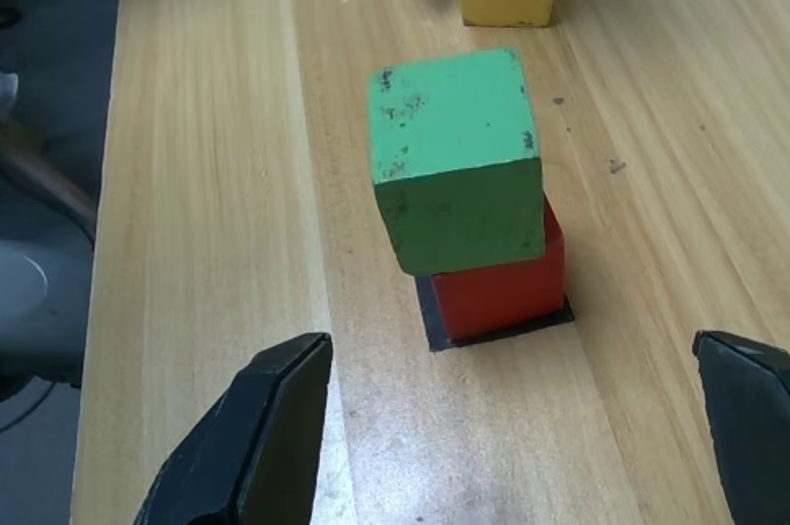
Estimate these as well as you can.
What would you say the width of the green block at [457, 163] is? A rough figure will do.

4 cm

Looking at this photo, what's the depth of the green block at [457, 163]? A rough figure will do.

15 cm

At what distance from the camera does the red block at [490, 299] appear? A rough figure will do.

20 cm

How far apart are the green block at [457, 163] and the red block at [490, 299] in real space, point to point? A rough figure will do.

6 cm

